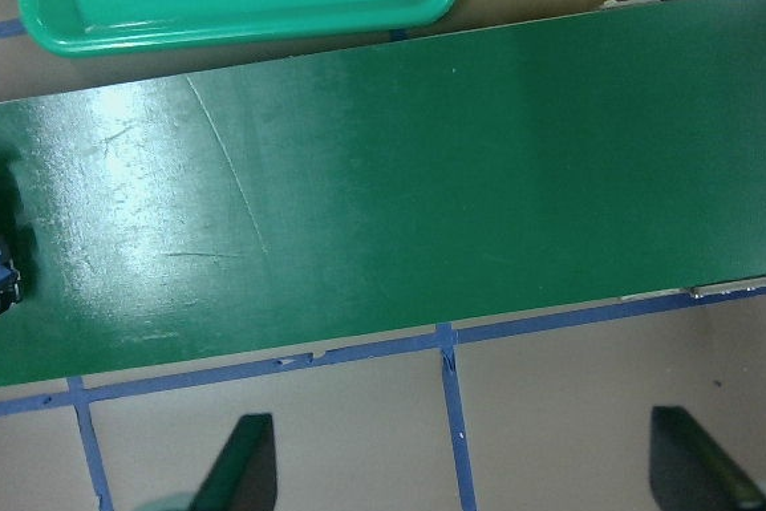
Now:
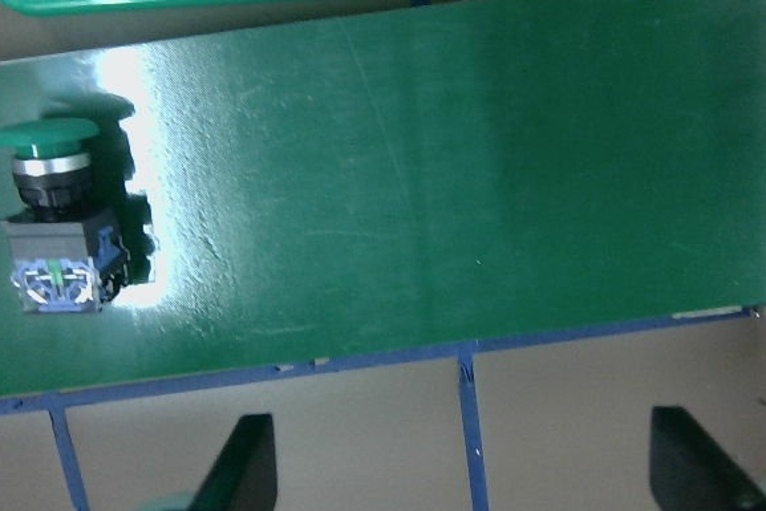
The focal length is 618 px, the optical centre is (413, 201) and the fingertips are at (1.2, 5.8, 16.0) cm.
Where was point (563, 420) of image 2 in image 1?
[538, 404]
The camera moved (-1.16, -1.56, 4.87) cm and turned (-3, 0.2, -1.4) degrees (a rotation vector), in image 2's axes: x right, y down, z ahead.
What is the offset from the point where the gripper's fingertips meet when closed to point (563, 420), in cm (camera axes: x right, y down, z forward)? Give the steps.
In image 1: (538, 404)
Lens distortion: small
With the camera's turn undone = (538, 404) rotated by (3, -0.2, 1.4) degrees = (529, 371)
Shift in y = 371 - 420 = -49 px
Pixels from centre = 371 - 201 = 170 px
Depth = (focal length * move down - pixels from centre * move ahead) / shift = (618 * (-1.56) - 170 * 4.87) / (-49) = (-964.08 - 827.9) / (-49) = -1791.98 / (-49) = 36.6 cm
Right of the camera = (x - centre x) * depth / focal length = (563 - 413) * 36.6 / 618 = 8.9 cm
Down from the camera = (y - centre y) * depth / focal length = (420 - 201) * 36.6 / 618 = 13.0 cm
From the fingertips = (right, down, depth) - fingertips = (8.9, 13.0, 36.6) - (1.2, 5.8, 16.0) = (7.7, 7.2, 20.6) cm
Is that point where the fingertips would close? no
